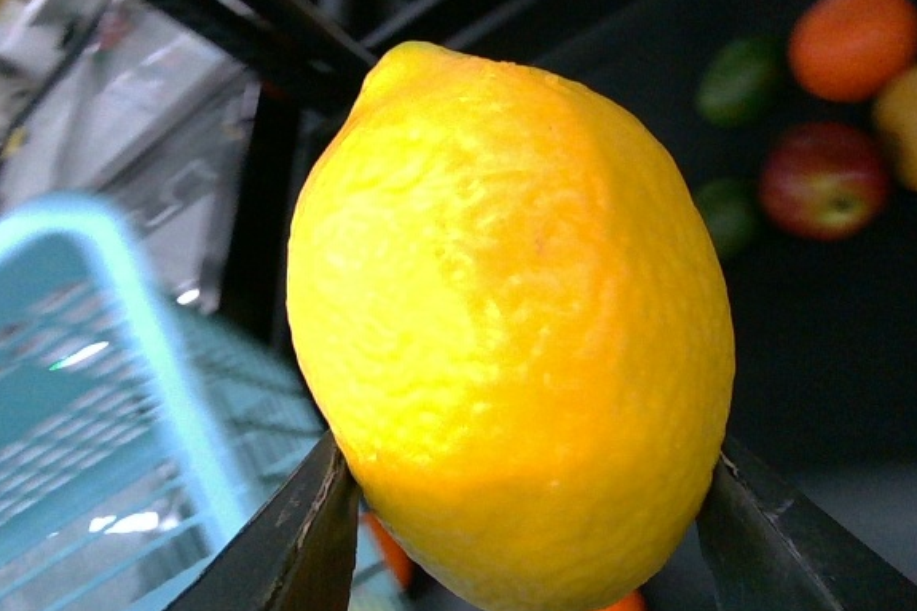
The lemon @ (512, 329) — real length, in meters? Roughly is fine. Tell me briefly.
Looks like 0.08m.
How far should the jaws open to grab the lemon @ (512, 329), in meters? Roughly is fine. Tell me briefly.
Something like 0.06m.
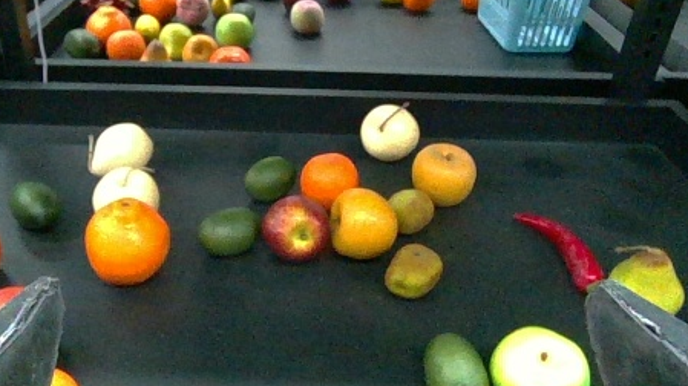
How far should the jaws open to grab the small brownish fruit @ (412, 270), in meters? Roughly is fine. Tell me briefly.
Something like 0.06m.
